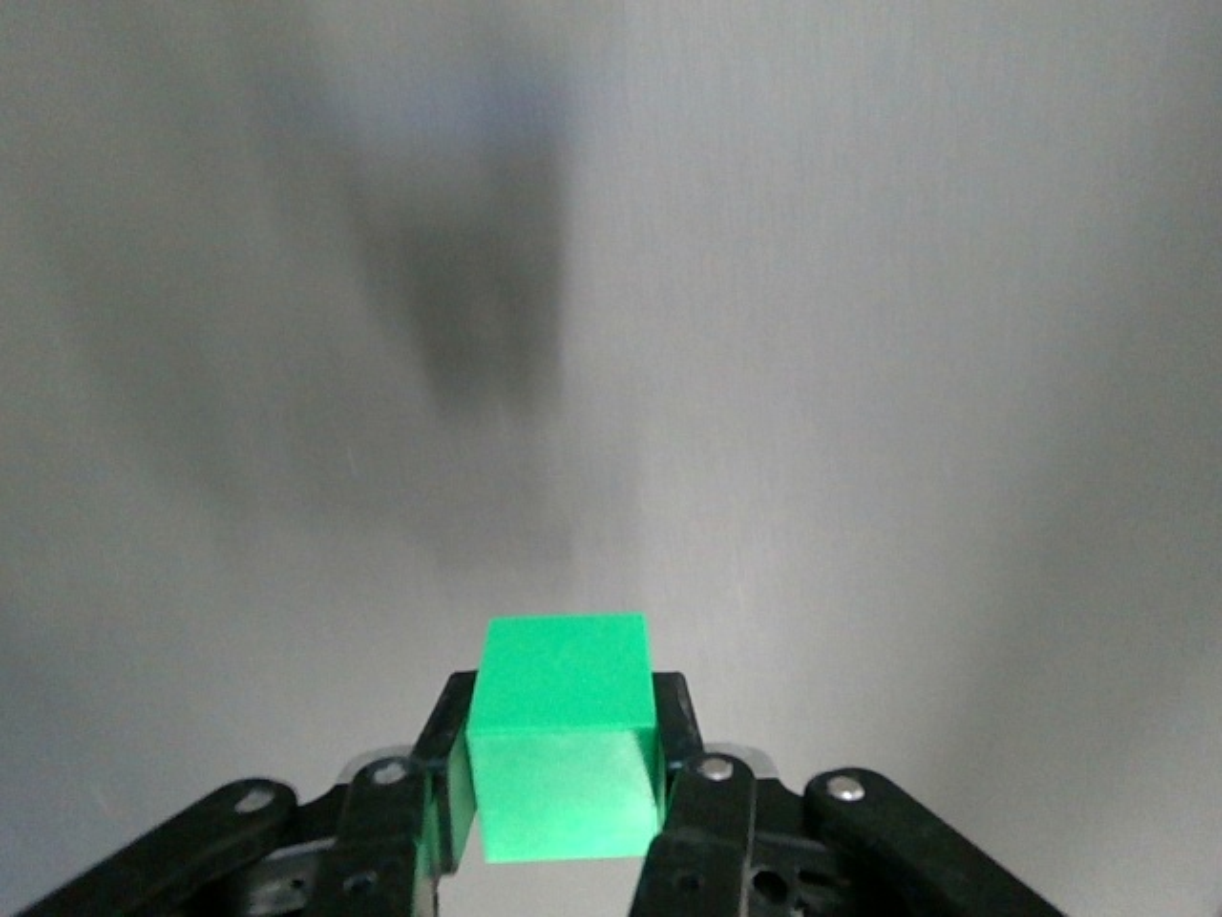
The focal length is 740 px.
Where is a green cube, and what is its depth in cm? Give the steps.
Pixel: (562, 730)
Opposite edges: (558, 618), (567, 858)
Span in the image = √((567 - 558)² + (858 - 618)²) = 240 px
Real span ≈ 4.7 cm
Distance = focal length · real span / span in the image = 740 · 4.7 / 240 = 14.5 cm
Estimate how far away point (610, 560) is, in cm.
24.5
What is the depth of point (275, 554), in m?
0.233
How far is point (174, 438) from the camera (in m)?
0.210
